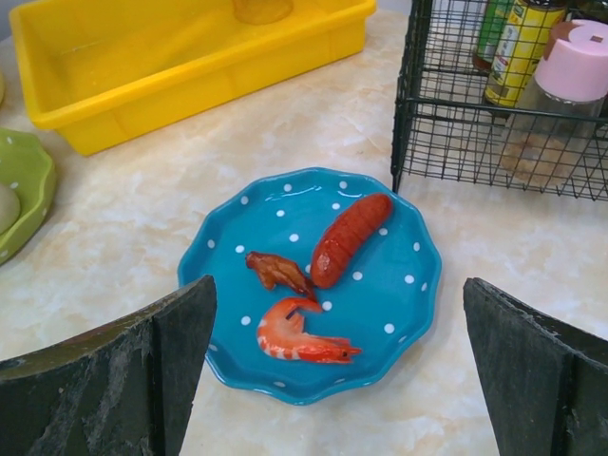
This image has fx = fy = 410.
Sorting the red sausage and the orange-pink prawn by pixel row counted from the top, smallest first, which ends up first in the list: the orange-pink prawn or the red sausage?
the red sausage

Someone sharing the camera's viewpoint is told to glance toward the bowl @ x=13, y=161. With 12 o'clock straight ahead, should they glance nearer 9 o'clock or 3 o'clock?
9 o'clock

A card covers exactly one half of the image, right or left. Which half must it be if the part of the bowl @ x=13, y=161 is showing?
right

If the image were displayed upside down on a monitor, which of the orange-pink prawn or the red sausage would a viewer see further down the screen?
the red sausage

